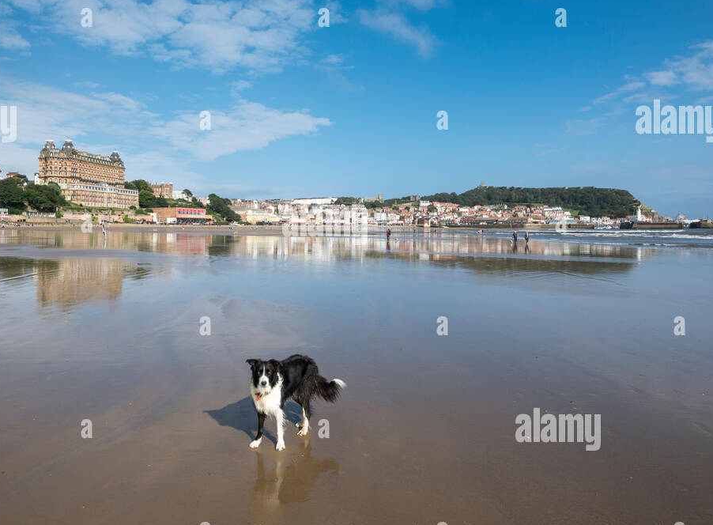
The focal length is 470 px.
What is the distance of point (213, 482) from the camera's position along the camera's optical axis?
14.0ft

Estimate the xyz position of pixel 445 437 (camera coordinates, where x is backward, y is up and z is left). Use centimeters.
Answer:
(-538, -199, -99)

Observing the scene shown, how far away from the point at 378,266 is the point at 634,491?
21010mm

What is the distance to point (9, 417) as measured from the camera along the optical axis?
5345 mm

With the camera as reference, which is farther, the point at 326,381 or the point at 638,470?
the point at 326,381

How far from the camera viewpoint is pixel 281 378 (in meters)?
4.96

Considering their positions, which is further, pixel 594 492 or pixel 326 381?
pixel 326 381

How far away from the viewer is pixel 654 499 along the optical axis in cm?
429

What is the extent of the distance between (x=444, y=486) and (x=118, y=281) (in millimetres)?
15976

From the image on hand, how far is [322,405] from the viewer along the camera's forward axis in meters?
6.42

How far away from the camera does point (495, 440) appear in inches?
211

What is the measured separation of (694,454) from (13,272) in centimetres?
2200

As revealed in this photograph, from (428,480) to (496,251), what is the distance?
123ft

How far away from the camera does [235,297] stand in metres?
14.4

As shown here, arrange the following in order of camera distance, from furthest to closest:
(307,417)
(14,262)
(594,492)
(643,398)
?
(14,262), (643,398), (307,417), (594,492)

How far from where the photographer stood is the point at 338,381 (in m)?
5.60

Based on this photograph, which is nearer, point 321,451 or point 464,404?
point 321,451

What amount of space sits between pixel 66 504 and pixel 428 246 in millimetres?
44754

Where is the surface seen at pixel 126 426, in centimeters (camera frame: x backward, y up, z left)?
(-530, -193, 270)

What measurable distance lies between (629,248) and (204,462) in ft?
163

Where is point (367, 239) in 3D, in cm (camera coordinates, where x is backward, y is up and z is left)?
(-6456, 308, -142)

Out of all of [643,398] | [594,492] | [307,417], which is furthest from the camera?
[643,398]

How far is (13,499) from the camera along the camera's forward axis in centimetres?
377
